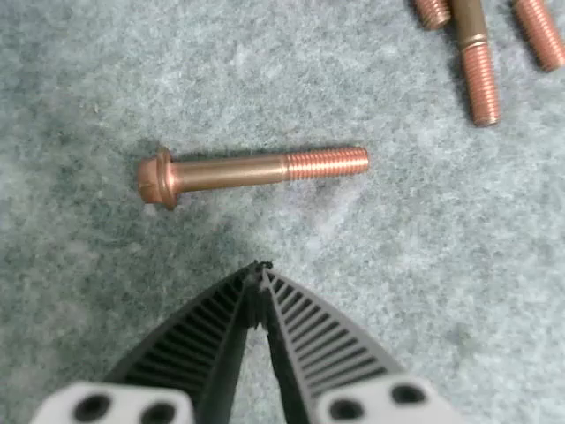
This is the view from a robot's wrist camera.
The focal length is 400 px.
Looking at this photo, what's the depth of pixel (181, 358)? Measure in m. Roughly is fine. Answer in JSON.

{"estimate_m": 0.09}

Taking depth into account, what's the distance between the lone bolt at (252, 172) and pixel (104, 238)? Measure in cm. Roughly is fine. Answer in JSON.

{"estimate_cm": 5}

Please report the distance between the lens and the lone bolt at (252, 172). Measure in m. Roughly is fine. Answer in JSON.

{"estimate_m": 0.13}

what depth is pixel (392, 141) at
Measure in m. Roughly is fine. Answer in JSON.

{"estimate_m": 0.14}

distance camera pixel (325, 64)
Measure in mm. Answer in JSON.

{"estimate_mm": 140}

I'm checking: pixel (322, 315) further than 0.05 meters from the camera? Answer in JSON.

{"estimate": true}

